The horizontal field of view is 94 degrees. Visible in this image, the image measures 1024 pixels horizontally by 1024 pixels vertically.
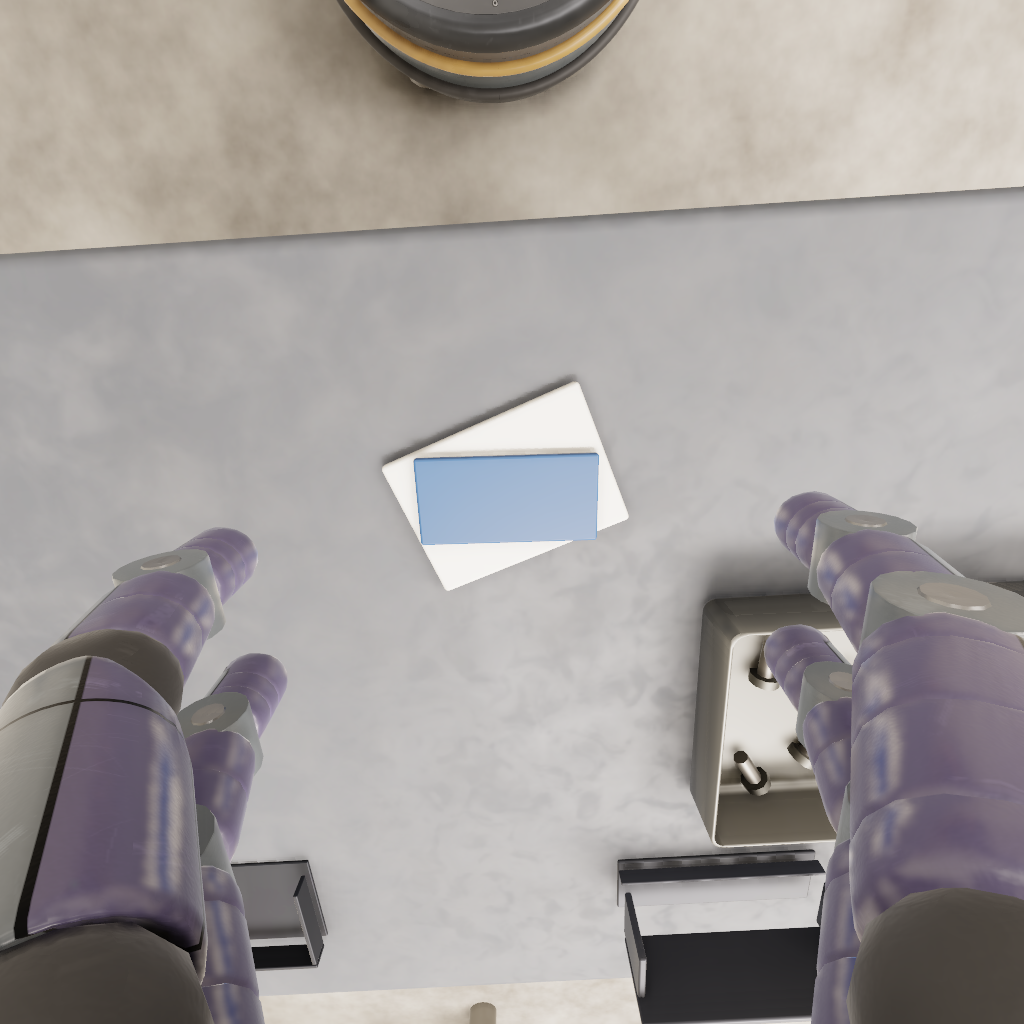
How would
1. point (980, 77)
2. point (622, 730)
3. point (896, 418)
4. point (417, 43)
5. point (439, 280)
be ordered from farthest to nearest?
point (980, 77)
point (417, 43)
point (622, 730)
point (896, 418)
point (439, 280)

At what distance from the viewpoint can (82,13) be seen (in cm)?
86.7

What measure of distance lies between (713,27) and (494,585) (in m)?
1.157

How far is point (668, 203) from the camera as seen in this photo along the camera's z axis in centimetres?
97.0

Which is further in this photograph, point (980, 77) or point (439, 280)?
point (980, 77)

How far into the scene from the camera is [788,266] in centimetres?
28.5

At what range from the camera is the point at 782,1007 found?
370 millimetres

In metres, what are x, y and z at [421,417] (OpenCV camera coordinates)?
(-0.059, -0.062, 0.310)

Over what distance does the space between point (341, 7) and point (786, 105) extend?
826 millimetres

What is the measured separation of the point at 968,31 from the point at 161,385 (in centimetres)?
147.0

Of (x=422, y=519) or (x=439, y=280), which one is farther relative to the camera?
(x=422, y=519)

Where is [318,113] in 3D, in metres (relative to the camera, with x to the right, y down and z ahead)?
(-0.373, -0.768, 0.917)

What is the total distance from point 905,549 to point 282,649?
1.255ft

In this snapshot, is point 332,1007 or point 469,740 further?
point 332,1007

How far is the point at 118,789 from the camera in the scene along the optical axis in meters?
0.050

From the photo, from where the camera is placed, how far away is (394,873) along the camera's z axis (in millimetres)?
440

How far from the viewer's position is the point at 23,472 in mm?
319

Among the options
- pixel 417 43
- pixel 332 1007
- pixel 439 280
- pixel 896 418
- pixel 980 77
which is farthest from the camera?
pixel 332 1007

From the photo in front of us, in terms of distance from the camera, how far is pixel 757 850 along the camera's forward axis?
435 millimetres

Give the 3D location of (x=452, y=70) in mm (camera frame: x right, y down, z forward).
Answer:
(-95, -704, 759)

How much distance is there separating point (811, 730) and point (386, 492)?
10.67 inches

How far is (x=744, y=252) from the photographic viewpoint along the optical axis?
282 mm

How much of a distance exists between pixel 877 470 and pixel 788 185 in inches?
37.38
